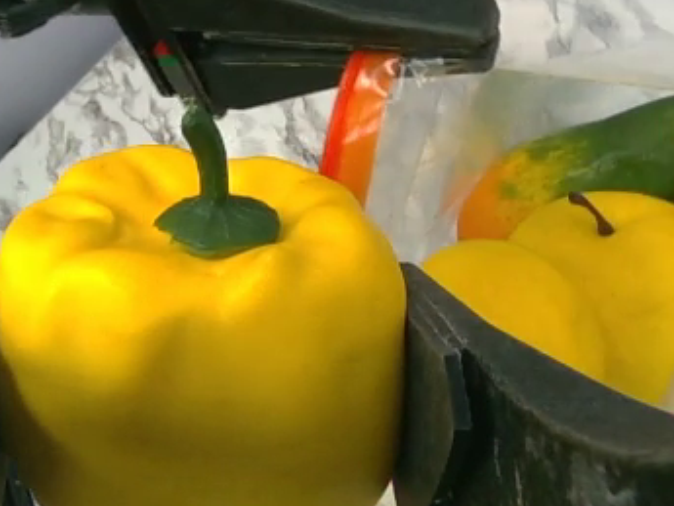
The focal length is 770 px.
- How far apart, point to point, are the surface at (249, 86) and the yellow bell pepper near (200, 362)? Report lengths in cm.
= 12.4
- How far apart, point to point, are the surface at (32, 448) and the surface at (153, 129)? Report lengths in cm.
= 51.2
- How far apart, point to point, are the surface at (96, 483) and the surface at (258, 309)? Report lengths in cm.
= 3.3
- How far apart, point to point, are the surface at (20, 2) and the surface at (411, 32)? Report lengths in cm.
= 13.8
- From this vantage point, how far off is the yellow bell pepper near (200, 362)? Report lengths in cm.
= 9.9
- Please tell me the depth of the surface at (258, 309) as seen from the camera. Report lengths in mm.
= 102
